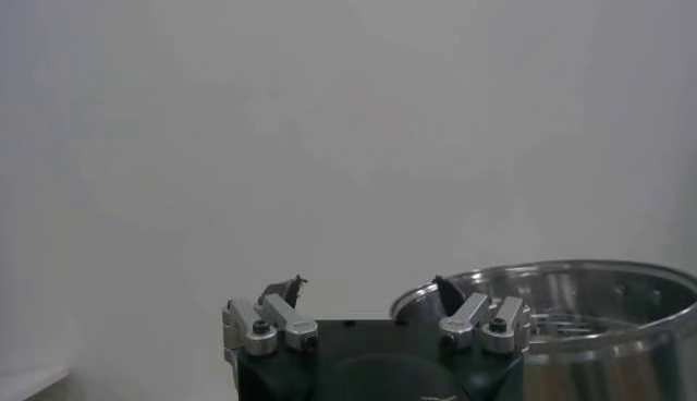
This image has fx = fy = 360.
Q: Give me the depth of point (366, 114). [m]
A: about 0.675m
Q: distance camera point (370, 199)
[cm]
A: about 68.1cm
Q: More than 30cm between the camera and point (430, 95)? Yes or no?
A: yes
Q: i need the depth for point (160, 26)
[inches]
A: about 25.5in
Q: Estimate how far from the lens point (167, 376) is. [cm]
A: about 69.1cm
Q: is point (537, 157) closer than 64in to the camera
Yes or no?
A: yes
